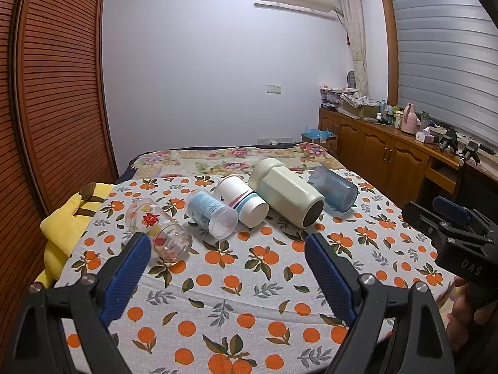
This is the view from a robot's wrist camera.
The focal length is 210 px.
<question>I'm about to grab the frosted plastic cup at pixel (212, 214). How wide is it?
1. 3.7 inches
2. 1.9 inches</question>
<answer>2. 1.9 inches</answer>
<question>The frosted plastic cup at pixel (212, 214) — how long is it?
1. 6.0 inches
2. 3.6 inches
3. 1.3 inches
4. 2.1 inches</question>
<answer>2. 3.6 inches</answer>
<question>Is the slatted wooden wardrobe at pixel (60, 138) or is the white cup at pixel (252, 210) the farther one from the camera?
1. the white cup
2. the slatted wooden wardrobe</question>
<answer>2. the slatted wooden wardrobe</answer>
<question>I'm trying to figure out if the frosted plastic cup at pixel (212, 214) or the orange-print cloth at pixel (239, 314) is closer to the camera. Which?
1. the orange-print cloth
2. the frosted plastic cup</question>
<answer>1. the orange-print cloth</answer>
